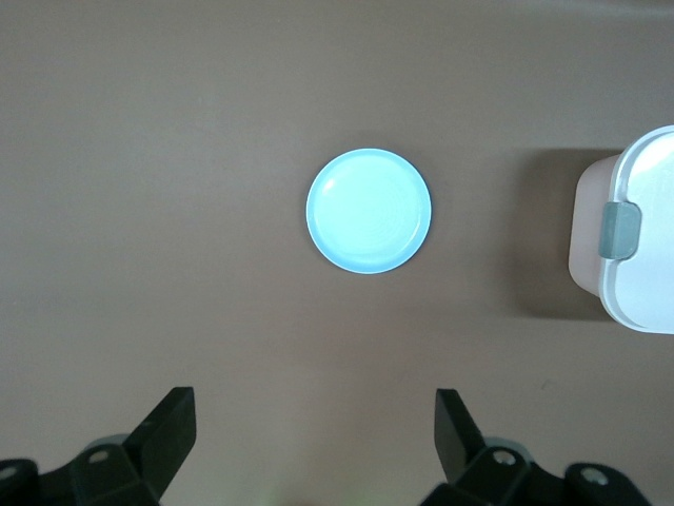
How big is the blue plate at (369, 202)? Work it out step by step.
Actual size ≈ 18.5 cm
Edge pixels: (369, 149), (369, 273)
Size in the image = 273 − 149 = 124 px
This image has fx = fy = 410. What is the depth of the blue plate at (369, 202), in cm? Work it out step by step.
Depth = focal length × actual size ÷ size in the image = 410 × 18.5 ÷ 124 = 61.2 cm
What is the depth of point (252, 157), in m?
0.626
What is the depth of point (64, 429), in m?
0.708
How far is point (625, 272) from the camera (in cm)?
46.7
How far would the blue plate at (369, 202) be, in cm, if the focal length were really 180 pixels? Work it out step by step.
Depth = focal length × actual size ÷ size in the image = 180 × 18.5 ÷ 124 = 26.9 cm
